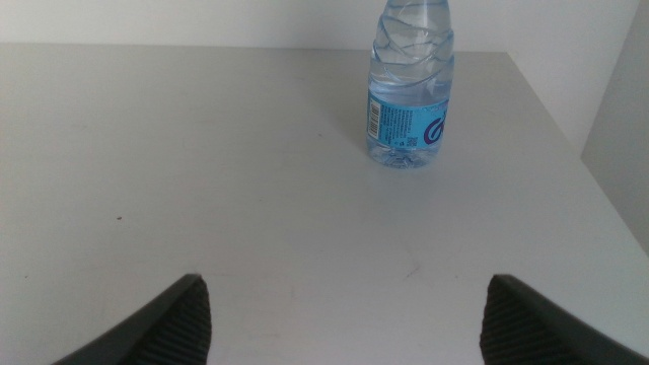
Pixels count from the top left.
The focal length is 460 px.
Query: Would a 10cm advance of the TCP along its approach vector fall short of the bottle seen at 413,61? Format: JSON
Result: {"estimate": true}
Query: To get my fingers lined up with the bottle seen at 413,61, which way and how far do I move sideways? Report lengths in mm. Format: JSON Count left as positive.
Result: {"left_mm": -57}
